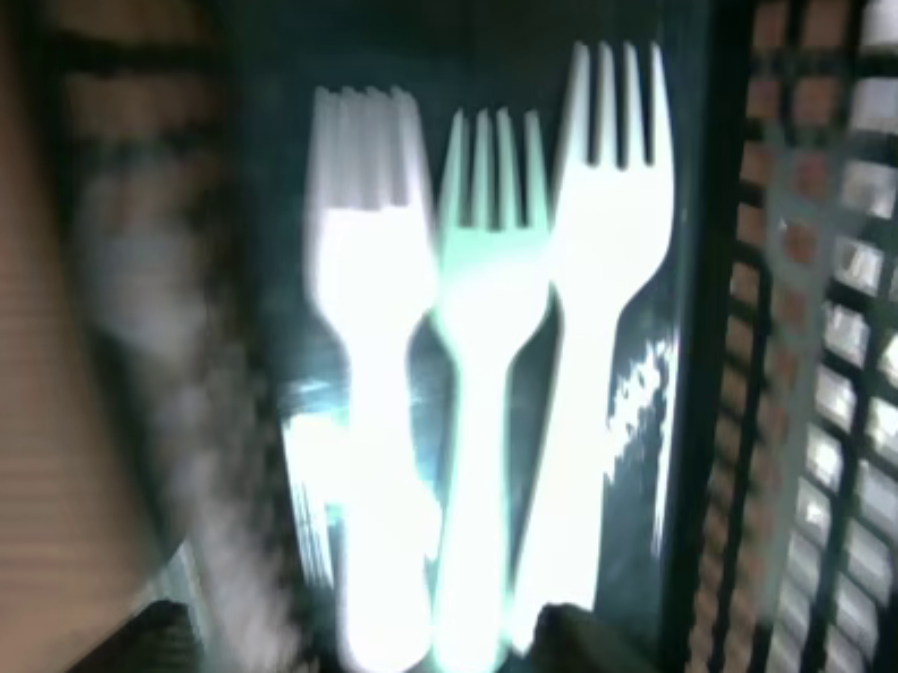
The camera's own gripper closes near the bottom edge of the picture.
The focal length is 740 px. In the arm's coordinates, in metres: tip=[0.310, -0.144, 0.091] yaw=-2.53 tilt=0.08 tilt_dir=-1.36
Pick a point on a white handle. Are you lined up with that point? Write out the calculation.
White handle: pixel (468, 656)
Going straight down, the gripper lands at: (340, 371)
Gap right in the picture ≈ 0.039 m
Gap up in the picture ≈ -0.093 m
Picture right, in the arm's axes = (cos(yaw), sin(yaw)) = (cos(-2.53), sin(-2.53)) = (-0.819, -0.574)
Picture up, in the arm's axes = (-sin(yaw), cos(yaw)) = (0.574, -0.819)
Move = gap right · picture right + gap up · picture up = 0.039 · (-0.819, -0.574) + (-0.093) · (0.574, -0.819) = (-0.085, 0.054) m
Target = tip + move = (0.310, -0.144) + (-0.085, 0.054) = (0.225, -0.090) m
Distance to move = √((-0.085)² + 0.054²) = 0.101 m
Lined up (within 0.02 m)? 0.101 ≥ 0.02, so no
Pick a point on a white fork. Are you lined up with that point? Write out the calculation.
White fork: pixel (373, 248)
Going straight down, the gripper lands at: (340, 371)
Gap right in the picture ≈ 0.008 m
Gap up in the picture ≈ 0.032 m
Picture right, in the arm's axes = (cos(yaw), sin(yaw)) = (cos(-2.53), sin(-2.53)) = (-0.819, -0.574)
Picture up, in the arm's axes = (-sin(yaw), cos(yaw)) = (0.574, -0.819)
Move = gap right · picture right + gap up · picture up = 0.008 · (-0.819, -0.574) + 0.032 · (0.574, -0.819) = (0.012, -0.031) m
Target = tip + move = (0.310, -0.144) + (0.012, -0.031) = (0.322, -0.175) m
Distance to move = √(0.012² + (-0.031)²) = 0.033 m
Lined up (within 0.02 m)? 0.033 ≥ 0.02, so no
